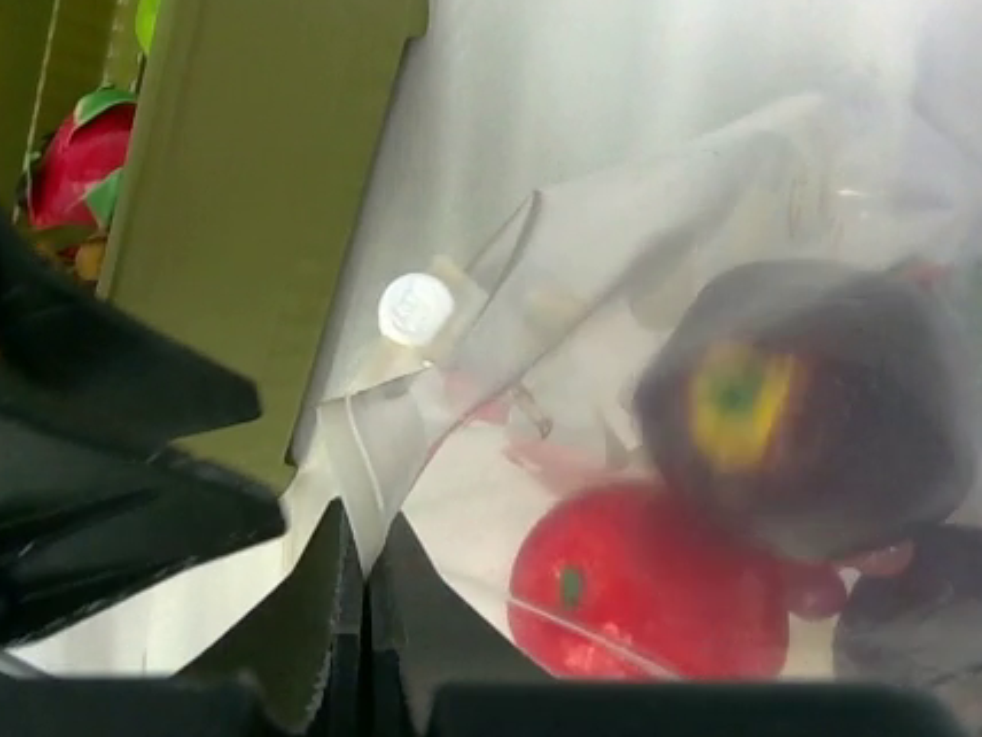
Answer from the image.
Input: If a gripper meant to grasp the leftmost of the red fruit located at (x=625, y=568) or the dark purple fruit located at (x=804, y=412) in the image slipped onto the other one, which did it end up grasping?
(1) the red fruit
(2) the dark purple fruit
Output: (2) the dark purple fruit
Input: If a tape measure were stretched from the dark purple fruit located at (x=804, y=412) to the red fruit located at (x=625, y=568), which way would it unroll in the image, right or left?
(1) left
(2) right
Output: (1) left
